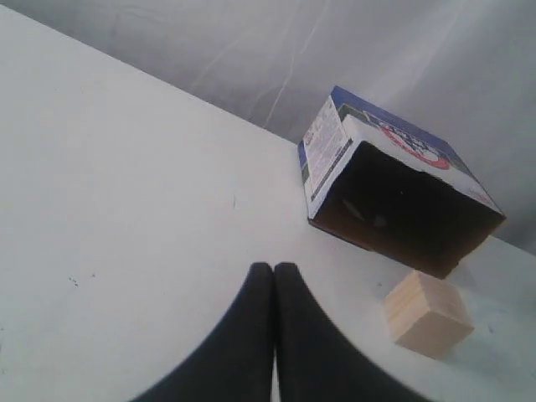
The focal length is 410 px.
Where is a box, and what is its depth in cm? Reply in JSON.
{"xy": [394, 202], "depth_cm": 56.5}
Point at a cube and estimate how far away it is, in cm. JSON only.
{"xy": [427, 314], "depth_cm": 42.2}
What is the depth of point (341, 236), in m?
0.56
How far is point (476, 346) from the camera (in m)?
0.52
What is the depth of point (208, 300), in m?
0.36
